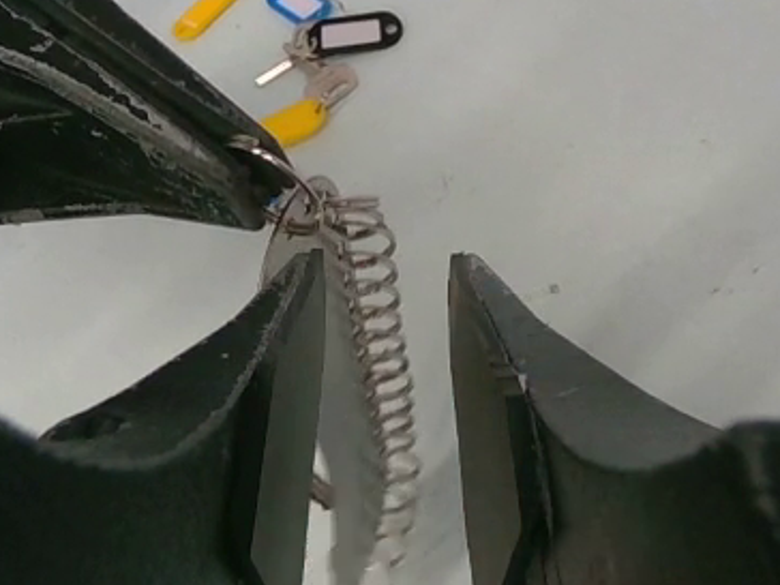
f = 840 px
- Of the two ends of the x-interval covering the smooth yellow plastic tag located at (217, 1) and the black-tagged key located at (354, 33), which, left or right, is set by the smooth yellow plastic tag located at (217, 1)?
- left
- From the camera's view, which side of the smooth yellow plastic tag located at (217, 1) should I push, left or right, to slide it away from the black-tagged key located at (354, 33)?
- right
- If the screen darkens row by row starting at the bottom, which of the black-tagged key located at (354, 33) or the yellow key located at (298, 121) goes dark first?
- the yellow key
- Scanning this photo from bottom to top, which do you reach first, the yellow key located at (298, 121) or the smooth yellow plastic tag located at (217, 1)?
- the yellow key
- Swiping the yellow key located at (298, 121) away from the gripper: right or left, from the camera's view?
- left
